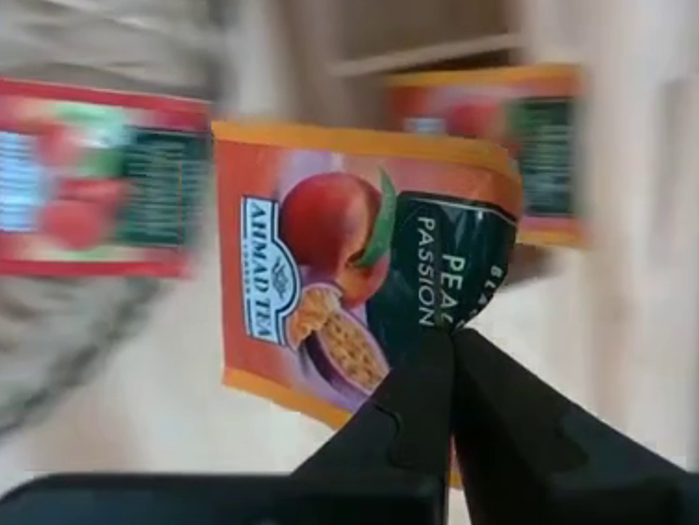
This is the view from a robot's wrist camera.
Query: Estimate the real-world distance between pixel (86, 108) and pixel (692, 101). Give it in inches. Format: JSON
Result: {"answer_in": 10.9}
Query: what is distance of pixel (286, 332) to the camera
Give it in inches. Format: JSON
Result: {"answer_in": 5.4}
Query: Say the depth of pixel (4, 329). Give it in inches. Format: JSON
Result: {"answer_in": 8.4}
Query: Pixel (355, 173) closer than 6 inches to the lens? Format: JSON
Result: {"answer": true}
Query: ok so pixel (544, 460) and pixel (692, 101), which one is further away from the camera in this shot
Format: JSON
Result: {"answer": "pixel (692, 101)"}
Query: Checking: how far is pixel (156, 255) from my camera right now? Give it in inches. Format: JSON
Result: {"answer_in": 8.9}
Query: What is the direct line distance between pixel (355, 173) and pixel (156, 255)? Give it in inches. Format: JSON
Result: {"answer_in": 5.1}
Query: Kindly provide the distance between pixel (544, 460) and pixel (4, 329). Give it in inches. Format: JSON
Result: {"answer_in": 8.1}
